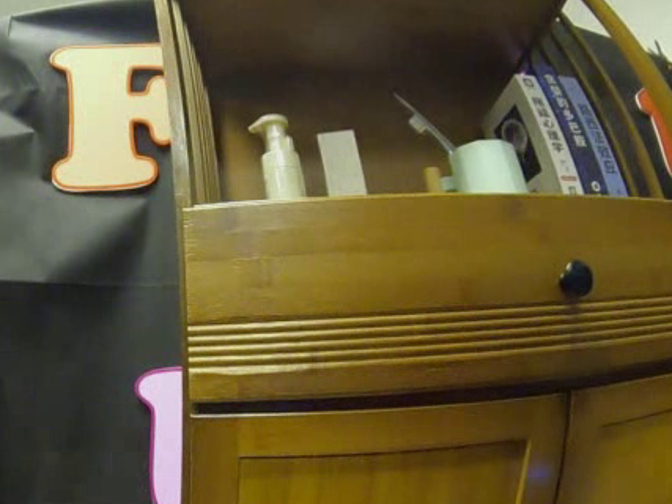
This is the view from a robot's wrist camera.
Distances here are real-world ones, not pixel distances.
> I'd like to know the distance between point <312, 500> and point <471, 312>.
About 17.7 centimeters, straight-line.
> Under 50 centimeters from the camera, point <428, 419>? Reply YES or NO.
YES.
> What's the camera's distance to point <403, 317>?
The depth is 33.5 centimeters.
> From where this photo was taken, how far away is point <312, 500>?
I'd estimate 30.7 centimeters.
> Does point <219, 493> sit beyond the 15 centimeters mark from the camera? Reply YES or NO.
YES.
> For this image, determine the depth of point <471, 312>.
34.4 centimeters.
